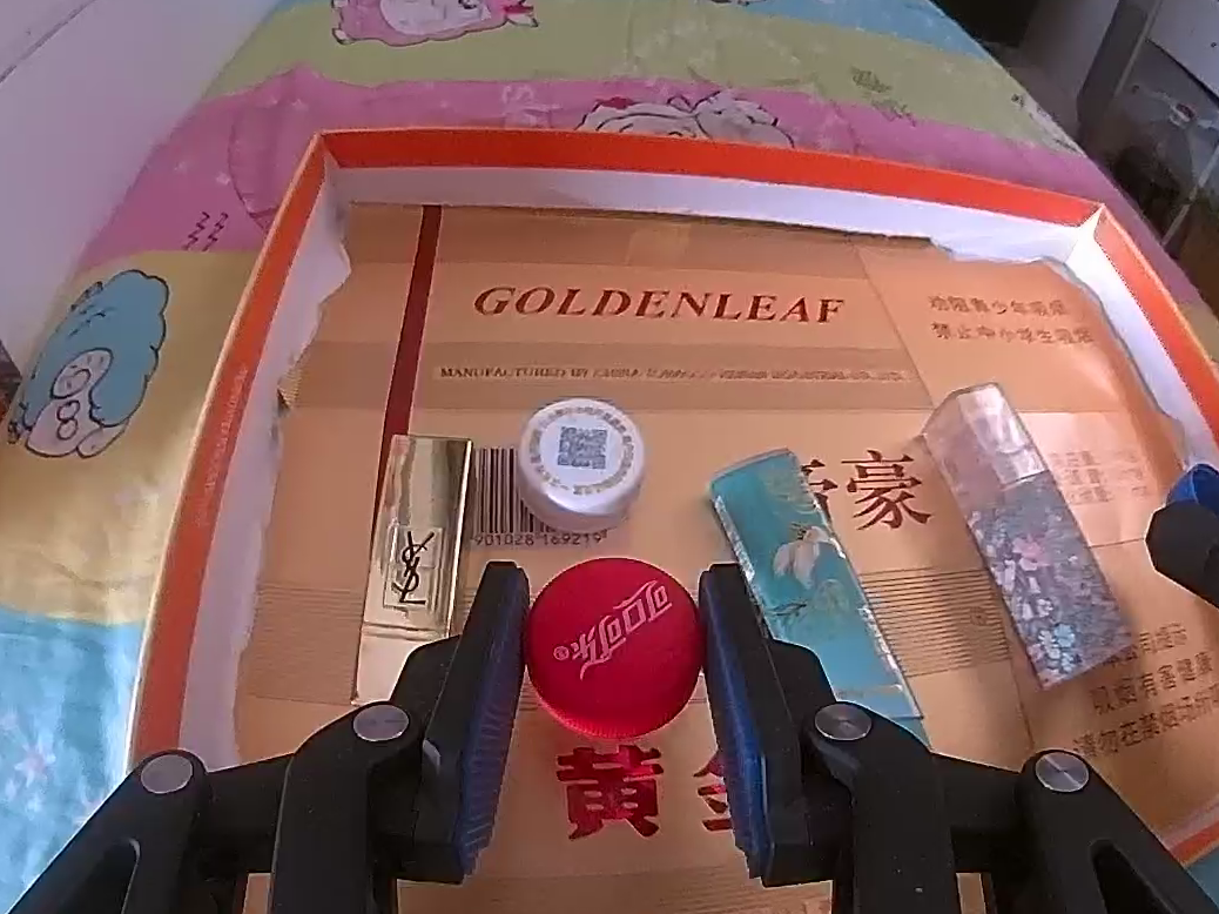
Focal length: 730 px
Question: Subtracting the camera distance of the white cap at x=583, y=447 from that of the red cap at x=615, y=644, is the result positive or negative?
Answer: Negative

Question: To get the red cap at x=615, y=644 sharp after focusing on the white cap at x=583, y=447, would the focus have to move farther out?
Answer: No

